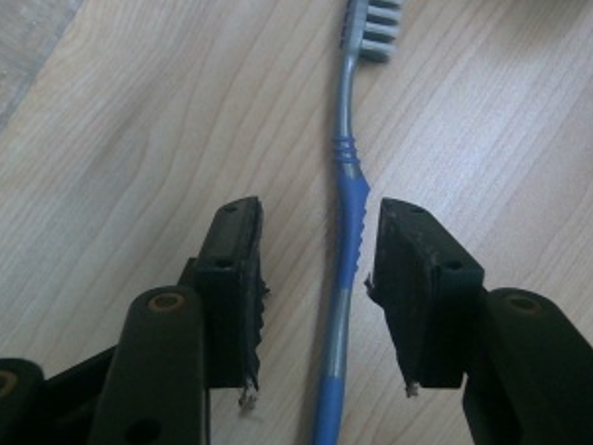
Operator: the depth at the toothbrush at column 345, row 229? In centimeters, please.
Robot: Looks like 14.0 cm.
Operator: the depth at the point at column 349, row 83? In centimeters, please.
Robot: Looks like 14.0 cm.
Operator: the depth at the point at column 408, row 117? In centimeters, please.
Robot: Looks like 15.1 cm.
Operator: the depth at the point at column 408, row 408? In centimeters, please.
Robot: Looks like 15.5 cm.
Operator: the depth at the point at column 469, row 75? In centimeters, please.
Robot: Looks like 15.2 cm.
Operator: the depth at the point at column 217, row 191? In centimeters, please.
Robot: Looks like 14.7 cm.
